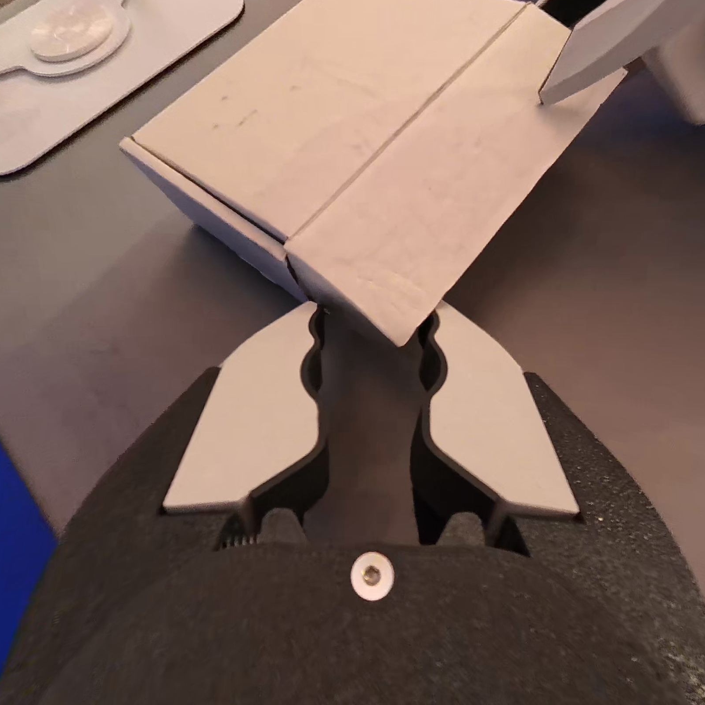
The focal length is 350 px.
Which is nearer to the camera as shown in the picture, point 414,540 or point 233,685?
point 233,685

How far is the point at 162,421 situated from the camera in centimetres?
8.1

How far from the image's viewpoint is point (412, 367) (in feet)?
0.53

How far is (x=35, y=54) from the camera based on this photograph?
0.849ft

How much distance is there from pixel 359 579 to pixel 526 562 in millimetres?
24

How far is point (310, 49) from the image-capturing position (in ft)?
0.49

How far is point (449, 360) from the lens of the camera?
0.10 meters

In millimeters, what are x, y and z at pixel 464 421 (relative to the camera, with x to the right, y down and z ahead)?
(26, 15, 78)

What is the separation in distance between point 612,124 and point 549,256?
9.5 cm

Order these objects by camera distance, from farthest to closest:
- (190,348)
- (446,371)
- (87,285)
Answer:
(87,285)
(190,348)
(446,371)

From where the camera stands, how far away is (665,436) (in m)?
0.14

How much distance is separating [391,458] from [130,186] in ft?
0.73

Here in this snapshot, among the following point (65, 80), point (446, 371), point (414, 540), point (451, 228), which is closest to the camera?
point (446, 371)

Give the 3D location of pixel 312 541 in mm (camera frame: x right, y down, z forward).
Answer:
(-14, 74, 147)

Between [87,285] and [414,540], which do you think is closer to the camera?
[414,540]

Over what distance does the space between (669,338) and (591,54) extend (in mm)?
117

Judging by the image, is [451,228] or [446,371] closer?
[446,371]

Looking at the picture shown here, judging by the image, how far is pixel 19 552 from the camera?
0.474ft

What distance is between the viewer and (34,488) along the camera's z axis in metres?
0.17

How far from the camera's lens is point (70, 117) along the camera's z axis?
0.24 meters

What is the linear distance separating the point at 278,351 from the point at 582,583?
8.0cm

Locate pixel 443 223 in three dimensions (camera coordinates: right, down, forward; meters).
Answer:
(0.032, -0.045, 0.117)
